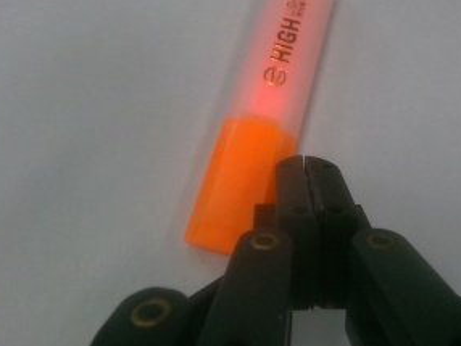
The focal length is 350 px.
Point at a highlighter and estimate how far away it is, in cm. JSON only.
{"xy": [266, 108], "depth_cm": 11.2}
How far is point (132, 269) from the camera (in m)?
0.100
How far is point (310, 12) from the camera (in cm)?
12.4
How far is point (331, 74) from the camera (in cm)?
13.2
